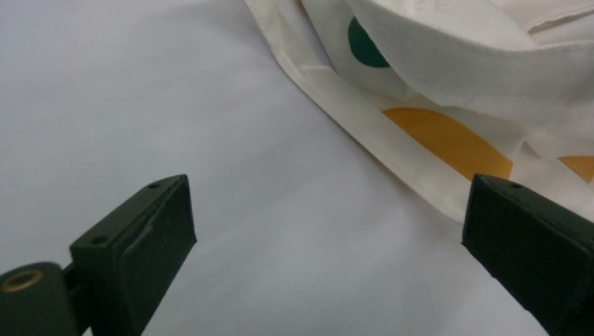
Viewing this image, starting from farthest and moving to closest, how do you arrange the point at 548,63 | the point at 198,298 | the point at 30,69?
the point at 30,69
the point at 198,298
the point at 548,63

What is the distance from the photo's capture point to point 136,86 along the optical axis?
0.176m

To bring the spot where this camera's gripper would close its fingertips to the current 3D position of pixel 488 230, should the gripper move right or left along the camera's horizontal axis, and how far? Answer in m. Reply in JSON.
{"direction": "right", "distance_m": 0.040}

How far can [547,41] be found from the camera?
206mm

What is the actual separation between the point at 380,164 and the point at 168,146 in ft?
0.430

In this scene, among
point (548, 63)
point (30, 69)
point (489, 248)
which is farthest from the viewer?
point (30, 69)

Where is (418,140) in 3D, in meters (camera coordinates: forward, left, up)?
(0.186, -0.074, 0.017)

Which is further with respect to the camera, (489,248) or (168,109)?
(168,109)

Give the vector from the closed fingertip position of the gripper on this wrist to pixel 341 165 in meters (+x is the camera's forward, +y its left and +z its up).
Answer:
(0.080, -0.018, 0.009)

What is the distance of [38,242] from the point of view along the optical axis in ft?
0.437

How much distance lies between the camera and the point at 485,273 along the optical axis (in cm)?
19.3

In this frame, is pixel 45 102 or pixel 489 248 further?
pixel 45 102

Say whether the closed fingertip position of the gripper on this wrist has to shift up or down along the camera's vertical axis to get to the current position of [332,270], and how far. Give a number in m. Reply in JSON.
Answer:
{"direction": "down", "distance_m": 0.049}

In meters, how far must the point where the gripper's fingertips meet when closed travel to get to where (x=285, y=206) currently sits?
0.063

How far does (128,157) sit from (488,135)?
190 mm

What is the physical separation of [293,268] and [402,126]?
11.0 centimetres

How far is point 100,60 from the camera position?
0.176m

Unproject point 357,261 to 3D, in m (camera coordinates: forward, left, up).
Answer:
(0.173, -0.034, -0.053)

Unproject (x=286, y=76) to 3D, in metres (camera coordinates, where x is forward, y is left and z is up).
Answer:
(0.210, 0.007, 0.063)

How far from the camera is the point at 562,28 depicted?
0.208 meters

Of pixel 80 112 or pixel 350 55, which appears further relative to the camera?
pixel 350 55

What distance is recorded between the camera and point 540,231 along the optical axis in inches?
2.46

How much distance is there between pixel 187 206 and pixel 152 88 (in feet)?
0.384

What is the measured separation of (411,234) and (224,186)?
11.7 centimetres

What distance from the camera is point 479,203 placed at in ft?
0.260

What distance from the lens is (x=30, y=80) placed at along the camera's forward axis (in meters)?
0.161

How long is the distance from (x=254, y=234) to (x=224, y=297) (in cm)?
3.4
